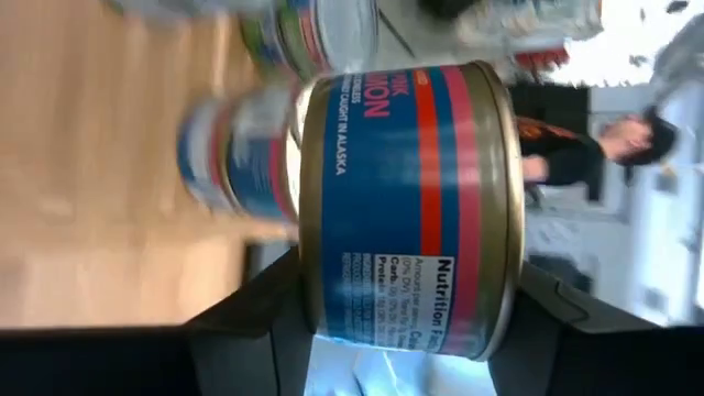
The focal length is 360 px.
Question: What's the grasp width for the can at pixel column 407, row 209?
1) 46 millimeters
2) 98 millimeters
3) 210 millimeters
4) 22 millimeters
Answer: 1

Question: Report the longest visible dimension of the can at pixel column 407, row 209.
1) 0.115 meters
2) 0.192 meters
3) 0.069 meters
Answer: 3

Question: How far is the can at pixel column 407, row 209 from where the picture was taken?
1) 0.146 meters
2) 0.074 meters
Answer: 2

